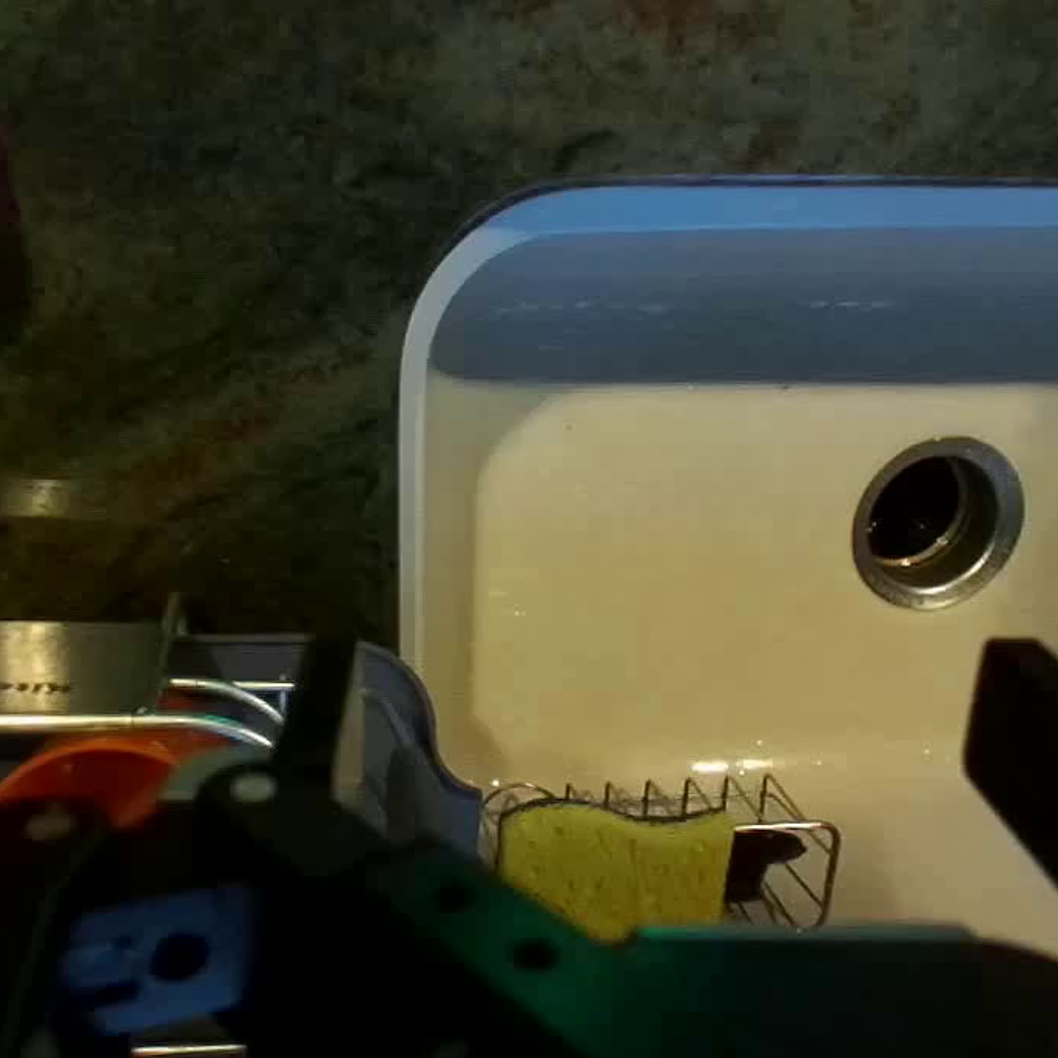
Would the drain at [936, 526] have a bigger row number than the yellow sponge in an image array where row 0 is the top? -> no
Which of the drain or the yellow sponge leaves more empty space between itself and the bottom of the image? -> the drain
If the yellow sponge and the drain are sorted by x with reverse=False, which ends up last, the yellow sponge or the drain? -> the drain
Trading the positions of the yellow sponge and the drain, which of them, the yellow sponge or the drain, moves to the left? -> the drain
